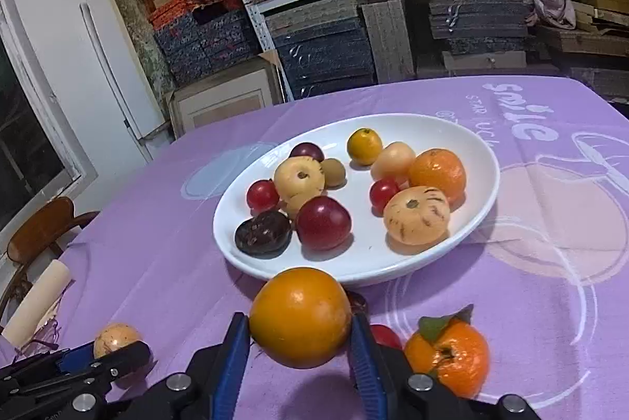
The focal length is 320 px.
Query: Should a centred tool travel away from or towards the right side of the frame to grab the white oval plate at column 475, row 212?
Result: towards
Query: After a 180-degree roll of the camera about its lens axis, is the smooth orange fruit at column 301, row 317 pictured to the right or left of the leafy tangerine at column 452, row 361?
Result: right
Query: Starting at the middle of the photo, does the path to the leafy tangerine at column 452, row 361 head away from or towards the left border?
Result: away from
